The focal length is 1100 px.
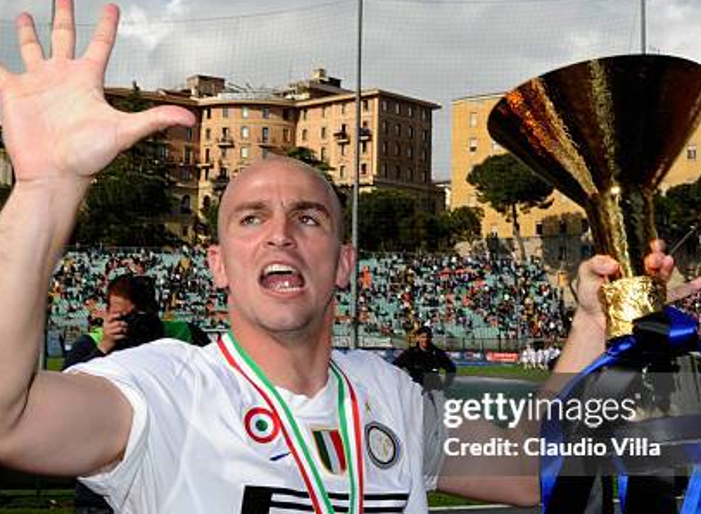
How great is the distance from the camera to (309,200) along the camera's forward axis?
89.7 inches

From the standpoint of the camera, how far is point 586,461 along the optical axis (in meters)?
2.89

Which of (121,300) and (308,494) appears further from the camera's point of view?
(121,300)

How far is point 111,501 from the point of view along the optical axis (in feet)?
6.72

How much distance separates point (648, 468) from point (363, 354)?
0.82 metres

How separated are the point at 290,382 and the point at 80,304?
1762 inches

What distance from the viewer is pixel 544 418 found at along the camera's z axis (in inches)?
113

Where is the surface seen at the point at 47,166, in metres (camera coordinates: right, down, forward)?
(-0.47, -0.14, 1.71)

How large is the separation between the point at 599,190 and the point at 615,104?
0.27 m

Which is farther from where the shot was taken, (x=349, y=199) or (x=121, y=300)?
(x=349, y=199)

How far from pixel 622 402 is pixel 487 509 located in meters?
1.61

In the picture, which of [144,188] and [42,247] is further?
[144,188]

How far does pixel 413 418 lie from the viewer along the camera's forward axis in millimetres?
2455

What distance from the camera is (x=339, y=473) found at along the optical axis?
7.10ft

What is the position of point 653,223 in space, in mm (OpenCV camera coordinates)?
(834, -92, 3038)

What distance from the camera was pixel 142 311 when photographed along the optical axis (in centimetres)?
636

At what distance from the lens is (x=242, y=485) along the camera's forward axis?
6.63 ft

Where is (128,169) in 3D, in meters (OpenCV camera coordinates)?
(-15.48, -6.08, 76.33)

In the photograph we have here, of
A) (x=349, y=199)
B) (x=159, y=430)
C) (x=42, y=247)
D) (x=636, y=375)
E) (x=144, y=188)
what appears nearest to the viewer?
(x=42, y=247)

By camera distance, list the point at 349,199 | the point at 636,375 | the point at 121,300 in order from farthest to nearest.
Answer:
the point at 349,199 > the point at 121,300 > the point at 636,375

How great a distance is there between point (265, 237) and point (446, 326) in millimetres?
47480

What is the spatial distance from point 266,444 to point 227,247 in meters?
0.44

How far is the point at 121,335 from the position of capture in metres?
6.22
